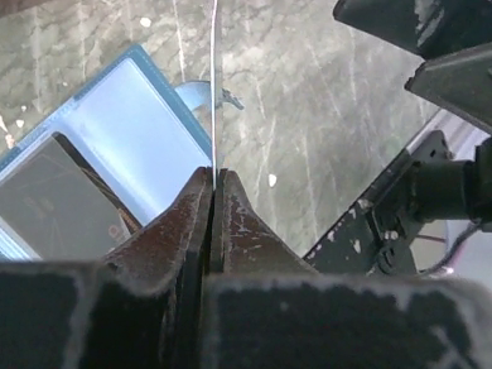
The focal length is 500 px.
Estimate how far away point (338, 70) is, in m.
0.491
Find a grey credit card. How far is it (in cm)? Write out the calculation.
Location: (56, 207)
Endpoints: (21, 245), (100, 177)
Size in the image = √((100 - 21)² + (245 - 177)²) = 104 px
Actual size ≈ 5.7 cm
Distance = focal length · actual size / size in the image = 500 · 5.7 / 104 = 27.4 cm
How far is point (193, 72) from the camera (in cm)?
36.1
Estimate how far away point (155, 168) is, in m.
0.326
